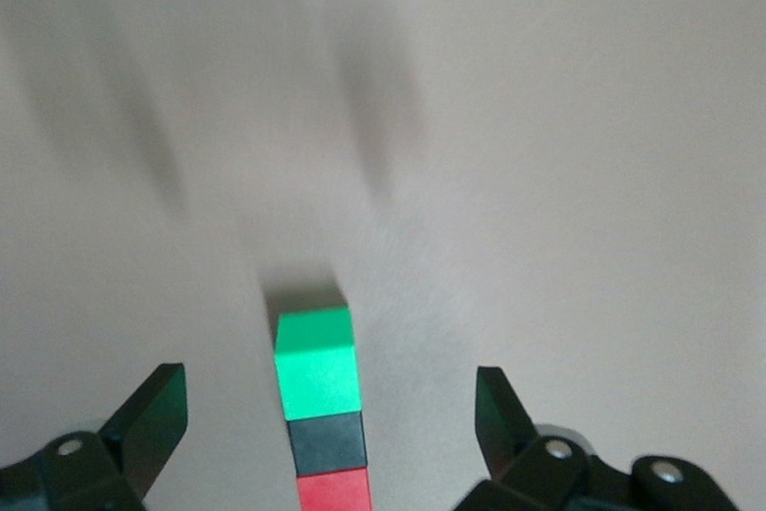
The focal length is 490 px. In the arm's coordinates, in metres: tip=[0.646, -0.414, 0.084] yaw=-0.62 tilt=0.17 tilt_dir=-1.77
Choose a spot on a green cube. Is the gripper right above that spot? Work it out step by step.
Green cube: pixel (315, 357)
Going straight down, the gripper lands at: (331, 347)
Offset right in the image ≈ -0.006 m
Offset up in the image ≈ -0.003 m
Image right, in the arm's axes = (cos(yaw), sin(yaw)) = (cos(-0.62), sin(-0.62)) = (0.814, -0.581)
Image up, in the arm's axes = (-sin(yaw), cos(yaw)) = (0.581, 0.814)
Move = offset right × image right + offset up × image up = -0.006 × (0.814, -0.581) + (-0.003) × (0.581, 0.814) = (-0.007, 0.001) m
Goal = tip + move = (0.646, -0.414) + (-0.007, 0.001) = (0.639, -0.413) m
Distance to move = √((-0.007)² + 0.001²) = 0.007 m
Lined up (within 0.02 m)? 0.007 < 0.02, so yes
